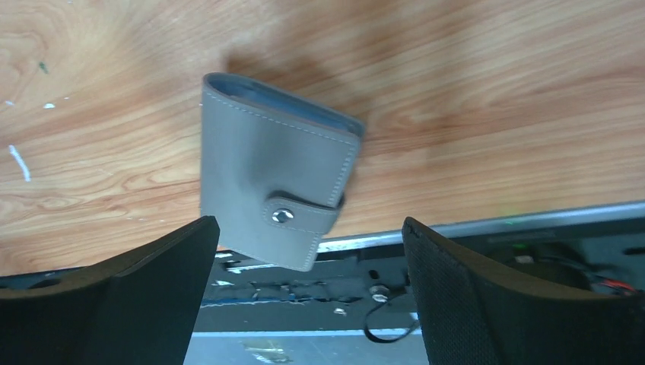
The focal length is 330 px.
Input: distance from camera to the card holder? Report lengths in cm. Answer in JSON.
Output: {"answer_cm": 14.2}
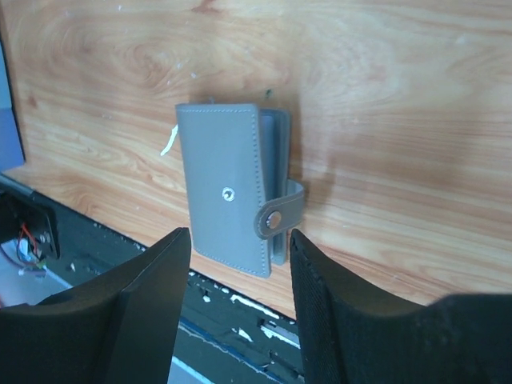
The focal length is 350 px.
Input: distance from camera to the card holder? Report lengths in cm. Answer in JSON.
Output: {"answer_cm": 20.1}
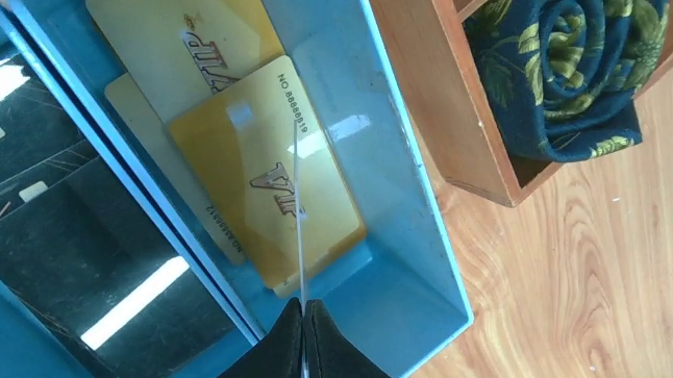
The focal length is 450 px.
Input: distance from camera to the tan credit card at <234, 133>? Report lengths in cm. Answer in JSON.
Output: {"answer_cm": 17.0}
